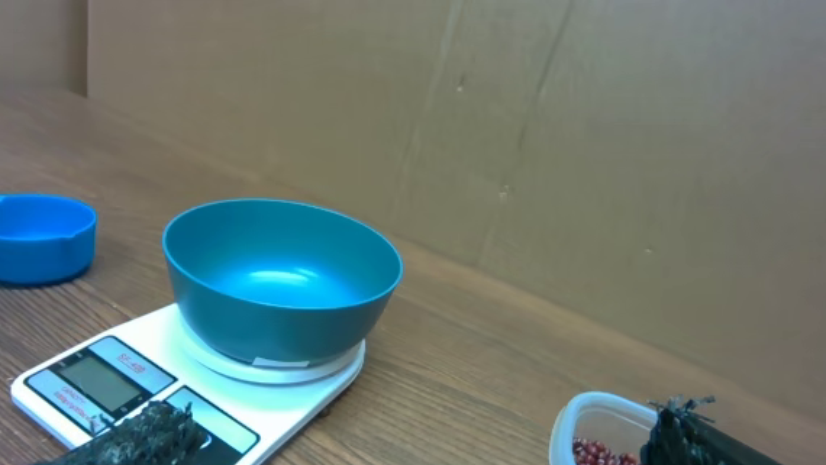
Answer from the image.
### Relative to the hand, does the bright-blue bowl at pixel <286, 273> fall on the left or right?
Left, that's it.

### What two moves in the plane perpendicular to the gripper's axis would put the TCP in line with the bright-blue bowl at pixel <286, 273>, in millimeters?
The gripper should go 124 mm left and 112 mm down.

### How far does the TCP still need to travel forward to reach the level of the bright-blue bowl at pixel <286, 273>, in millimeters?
298 mm forward.

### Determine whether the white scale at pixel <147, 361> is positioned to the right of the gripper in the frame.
No

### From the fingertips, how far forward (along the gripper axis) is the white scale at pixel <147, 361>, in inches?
7.2 in forward.

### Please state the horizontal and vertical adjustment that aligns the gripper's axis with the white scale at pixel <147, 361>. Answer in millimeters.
The sideways and vertical offset from the gripper's axis to the white scale at pixel <147, 361> is 188 mm left and 122 mm down.

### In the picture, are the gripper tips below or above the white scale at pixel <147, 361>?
In the picture, the gripper tips are below the white scale at pixel <147, 361>.

